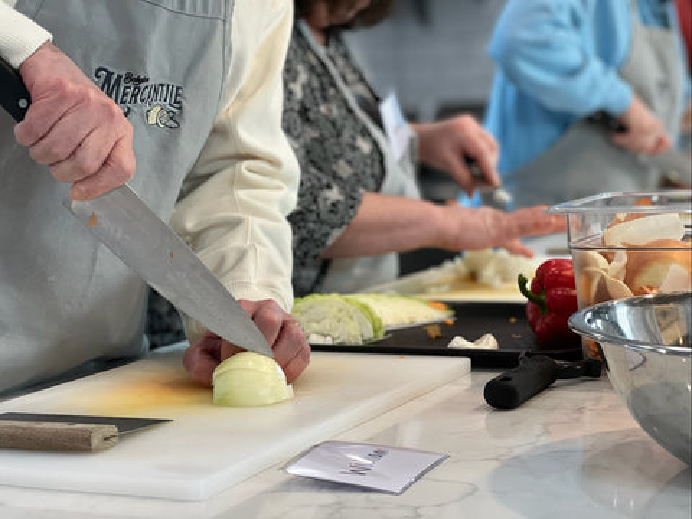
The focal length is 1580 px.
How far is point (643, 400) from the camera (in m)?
1.073
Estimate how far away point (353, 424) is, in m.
1.261
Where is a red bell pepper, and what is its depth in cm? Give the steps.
Position in the image: (551, 303)
Edges: (548, 260), (555, 348)
Apparent size = sqrt((555 - 548)^2 + (348 - 260)^2) = 88 px
Physical size ≈ 8.6 cm
Distance from the camera = focal length * physical size / apparent size = 1580 * 8.6 / 88 = 154.4 cm
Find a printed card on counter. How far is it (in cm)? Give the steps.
Position in the image: (365, 464)
Edges: (289, 463), (446, 459)
Apparent size = sqrt((446 - 289)^2 + (463 - 459)^2) = 157 px
Physical size ≈ 11.3 cm
Distance from the camera = focal length * physical size / apparent size = 1580 * 11.3 / 157 = 113.7 cm
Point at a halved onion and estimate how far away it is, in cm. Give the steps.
Position in the image: (250, 381)
Edges: (214, 379), (291, 387)
Apparent size = sqrt((291 - 214)^2 + (387 - 379)^2) = 77 px
Physical size ≈ 6.4 cm
Distance from the camera = focal length * physical size / apparent size = 1580 * 6.4 / 77 = 131.3 cm
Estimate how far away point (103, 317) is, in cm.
144.7
